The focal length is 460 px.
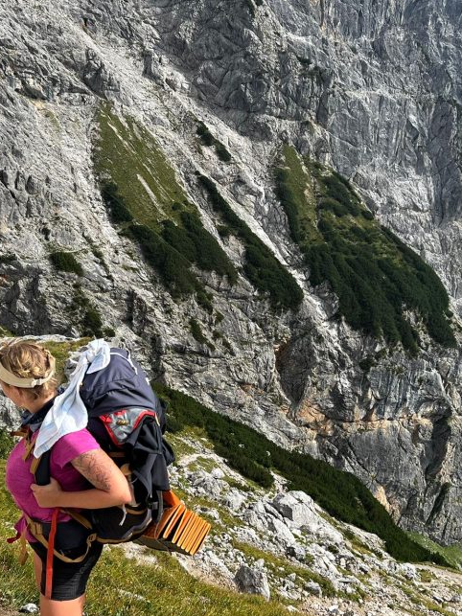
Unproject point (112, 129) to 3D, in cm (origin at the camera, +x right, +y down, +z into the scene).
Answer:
(-1449, -2172, 5767)

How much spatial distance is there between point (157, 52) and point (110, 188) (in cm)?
3593

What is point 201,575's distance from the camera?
1221 centimetres

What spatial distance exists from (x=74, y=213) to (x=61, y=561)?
45360 millimetres

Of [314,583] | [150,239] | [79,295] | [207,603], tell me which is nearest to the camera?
[207,603]

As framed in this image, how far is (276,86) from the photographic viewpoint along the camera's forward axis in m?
78.4

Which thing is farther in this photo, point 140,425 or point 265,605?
point 265,605

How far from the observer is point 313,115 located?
81800 millimetres

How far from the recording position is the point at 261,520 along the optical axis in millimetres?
18535

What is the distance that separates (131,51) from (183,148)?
1927cm

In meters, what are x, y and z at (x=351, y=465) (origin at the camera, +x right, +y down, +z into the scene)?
(13.44, 17.59, 50.36)

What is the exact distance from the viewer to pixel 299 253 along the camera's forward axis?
63.8 m

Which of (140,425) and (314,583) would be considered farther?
(314,583)

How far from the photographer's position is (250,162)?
234 feet

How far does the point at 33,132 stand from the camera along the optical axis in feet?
154

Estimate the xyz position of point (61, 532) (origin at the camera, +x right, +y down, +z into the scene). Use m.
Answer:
(-1.02, 1.35, 2.68)

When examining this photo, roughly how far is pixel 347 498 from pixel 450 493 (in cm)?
2758

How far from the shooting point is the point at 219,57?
76983 mm

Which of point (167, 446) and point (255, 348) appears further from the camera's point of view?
point (255, 348)

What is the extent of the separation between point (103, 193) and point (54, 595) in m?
51.0

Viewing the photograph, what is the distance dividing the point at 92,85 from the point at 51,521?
219 ft

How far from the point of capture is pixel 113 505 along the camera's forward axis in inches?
100.0

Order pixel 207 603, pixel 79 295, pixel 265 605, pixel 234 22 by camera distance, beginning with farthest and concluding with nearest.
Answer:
pixel 234 22 > pixel 79 295 > pixel 265 605 > pixel 207 603
